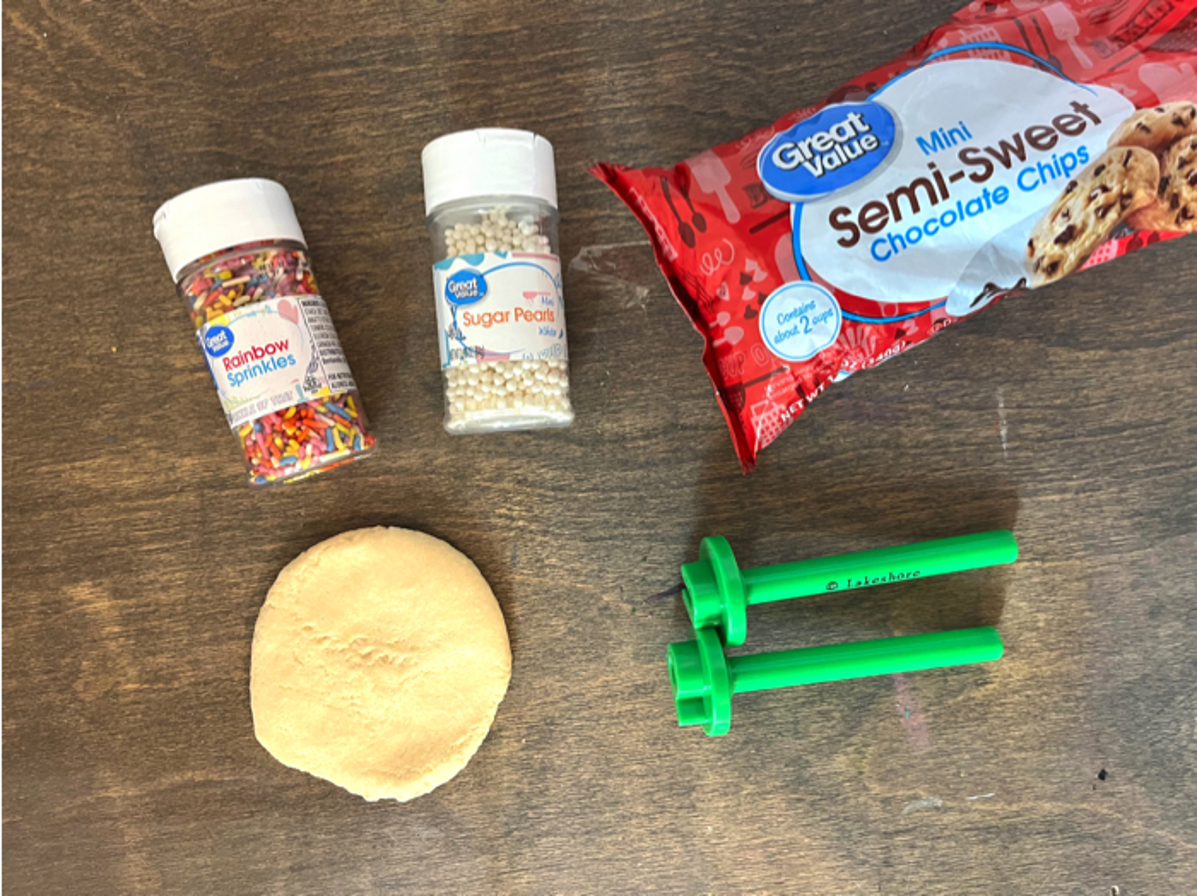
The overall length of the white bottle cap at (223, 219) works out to 46 millimetres.
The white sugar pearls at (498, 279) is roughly 40 millimetres across.
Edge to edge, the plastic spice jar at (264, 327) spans 42 millimetres.
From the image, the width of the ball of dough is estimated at 90 millimetres.
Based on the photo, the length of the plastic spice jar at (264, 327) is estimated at 100 millimetres.
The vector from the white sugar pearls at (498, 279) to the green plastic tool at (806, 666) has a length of 162 millimetres.
